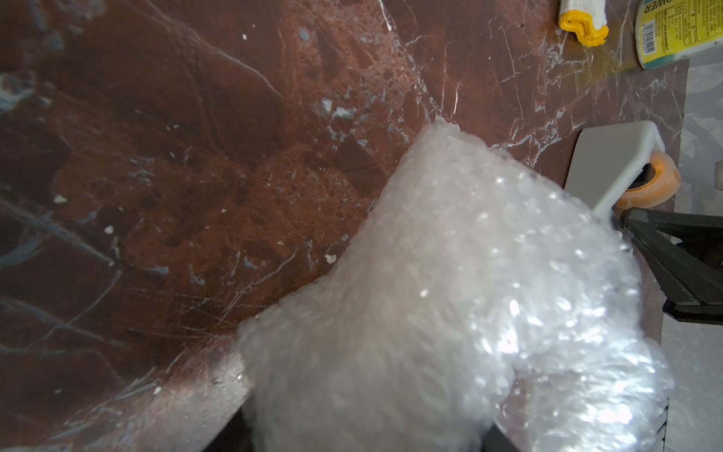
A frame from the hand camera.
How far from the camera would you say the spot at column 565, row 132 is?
24.1 cm

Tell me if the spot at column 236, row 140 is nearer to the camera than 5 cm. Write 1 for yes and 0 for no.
0

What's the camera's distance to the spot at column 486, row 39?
18.0 cm

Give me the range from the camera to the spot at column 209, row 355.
10.9 cm

